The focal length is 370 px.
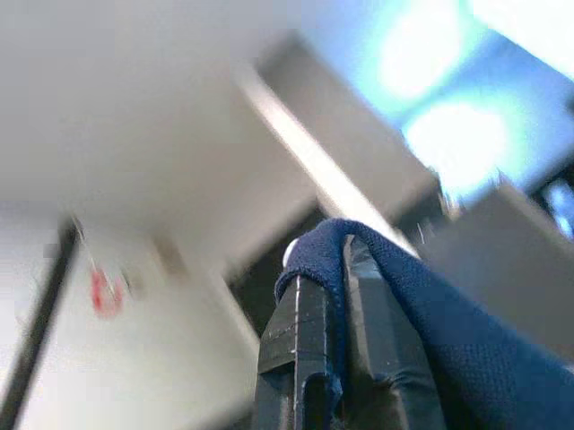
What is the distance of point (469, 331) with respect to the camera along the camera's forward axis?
75 millimetres

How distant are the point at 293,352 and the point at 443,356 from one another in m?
0.032

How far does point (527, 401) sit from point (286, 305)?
4.8 centimetres

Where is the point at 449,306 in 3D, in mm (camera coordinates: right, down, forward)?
(35, 21, 80)

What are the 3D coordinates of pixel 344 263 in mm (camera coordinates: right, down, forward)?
(13, 12, 88)

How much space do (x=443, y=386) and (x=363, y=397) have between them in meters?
0.021

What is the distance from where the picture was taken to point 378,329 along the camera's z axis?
6.8cm

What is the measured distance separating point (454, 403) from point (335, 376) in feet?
0.085

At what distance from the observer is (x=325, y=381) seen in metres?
0.061

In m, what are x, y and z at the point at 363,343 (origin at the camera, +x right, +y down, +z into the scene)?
(0.013, 0.024, 0.065)

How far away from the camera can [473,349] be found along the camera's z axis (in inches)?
2.84

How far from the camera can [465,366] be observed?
7.0cm

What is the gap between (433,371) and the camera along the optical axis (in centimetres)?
7.4

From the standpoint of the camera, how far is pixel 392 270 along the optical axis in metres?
0.091

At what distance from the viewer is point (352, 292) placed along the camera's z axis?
0.078 metres

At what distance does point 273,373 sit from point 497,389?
0.041m

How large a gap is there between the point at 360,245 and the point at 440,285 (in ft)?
0.070

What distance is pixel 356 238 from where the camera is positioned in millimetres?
100
